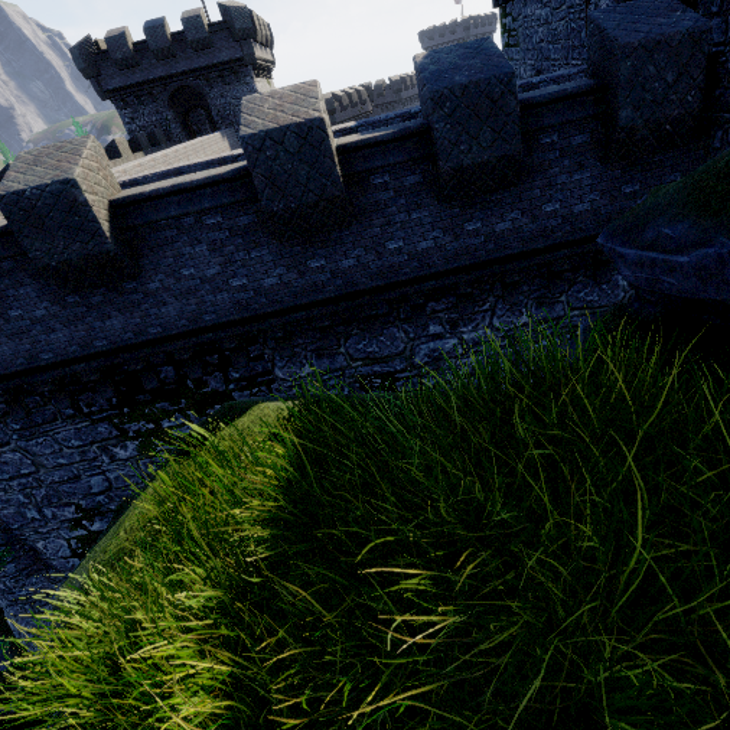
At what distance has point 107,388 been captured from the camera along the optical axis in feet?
34.3

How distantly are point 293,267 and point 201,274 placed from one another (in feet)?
5.61

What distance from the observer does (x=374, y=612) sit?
2.41 metres

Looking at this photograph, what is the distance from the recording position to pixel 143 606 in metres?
3.27

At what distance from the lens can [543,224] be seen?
8457mm

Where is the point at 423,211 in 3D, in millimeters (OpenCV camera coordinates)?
(1092, -2817, 8291)

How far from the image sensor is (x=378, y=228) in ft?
27.7

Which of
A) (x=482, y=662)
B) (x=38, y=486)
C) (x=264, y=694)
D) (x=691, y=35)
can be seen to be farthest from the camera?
(x=38, y=486)

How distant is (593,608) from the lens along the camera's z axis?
1.98m

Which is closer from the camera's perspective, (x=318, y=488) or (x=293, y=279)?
(x=318, y=488)

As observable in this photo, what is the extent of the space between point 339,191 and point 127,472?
886 centimetres

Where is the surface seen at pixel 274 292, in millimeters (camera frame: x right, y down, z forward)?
(-1704, -1423, 9030)

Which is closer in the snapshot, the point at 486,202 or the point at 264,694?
the point at 264,694

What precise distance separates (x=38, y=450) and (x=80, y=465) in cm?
92

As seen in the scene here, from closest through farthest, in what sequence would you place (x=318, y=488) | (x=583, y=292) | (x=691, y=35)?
(x=318, y=488) → (x=691, y=35) → (x=583, y=292)

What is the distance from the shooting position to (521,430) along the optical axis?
2.57 m

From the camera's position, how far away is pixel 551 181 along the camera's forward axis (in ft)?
26.4

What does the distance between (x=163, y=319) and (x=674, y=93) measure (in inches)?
384

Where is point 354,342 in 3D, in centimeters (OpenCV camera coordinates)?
(-20, -51, 1024)

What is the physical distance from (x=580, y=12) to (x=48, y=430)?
53.4ft

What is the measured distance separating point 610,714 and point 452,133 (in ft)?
24.2

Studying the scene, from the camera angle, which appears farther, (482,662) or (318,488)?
(318,488)

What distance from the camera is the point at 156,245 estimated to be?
8.52 metres
